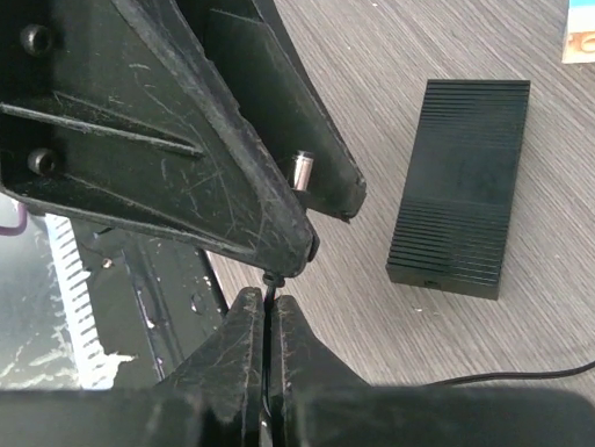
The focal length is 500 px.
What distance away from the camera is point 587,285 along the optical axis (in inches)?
11.54

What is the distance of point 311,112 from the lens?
144mm

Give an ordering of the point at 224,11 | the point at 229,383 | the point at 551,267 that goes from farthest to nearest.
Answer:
the point at 551,267 > the point at 224,11 > the point at 229,383

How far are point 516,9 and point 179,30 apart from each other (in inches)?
13.76

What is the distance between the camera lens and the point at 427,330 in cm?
31.2

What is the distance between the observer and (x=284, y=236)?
0.116 metres

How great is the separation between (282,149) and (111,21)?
5.9cm

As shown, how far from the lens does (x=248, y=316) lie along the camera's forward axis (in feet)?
0.376

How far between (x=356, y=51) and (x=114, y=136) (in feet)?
1.091

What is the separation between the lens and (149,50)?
0.109 m

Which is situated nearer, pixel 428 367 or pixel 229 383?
pixel 229 383

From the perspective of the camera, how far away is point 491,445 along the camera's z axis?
3.2 centimetres

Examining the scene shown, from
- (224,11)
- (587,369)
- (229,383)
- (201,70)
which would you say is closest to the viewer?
(229,383)

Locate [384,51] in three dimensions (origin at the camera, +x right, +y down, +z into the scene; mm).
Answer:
(69, -136, 405)

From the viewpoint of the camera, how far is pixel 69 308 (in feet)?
1.332

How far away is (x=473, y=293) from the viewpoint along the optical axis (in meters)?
0.302

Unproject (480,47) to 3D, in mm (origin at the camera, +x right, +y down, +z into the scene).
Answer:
(135, -130, 377)

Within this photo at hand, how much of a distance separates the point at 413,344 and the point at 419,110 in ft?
0.558

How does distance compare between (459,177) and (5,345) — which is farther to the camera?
(5,345)

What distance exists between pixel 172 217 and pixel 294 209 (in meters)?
0.032

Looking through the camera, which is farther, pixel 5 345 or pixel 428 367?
pixel 5 345

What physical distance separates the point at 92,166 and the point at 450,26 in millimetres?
344

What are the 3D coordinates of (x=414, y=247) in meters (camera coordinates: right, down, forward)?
(0.071, 0.015, 0.308)
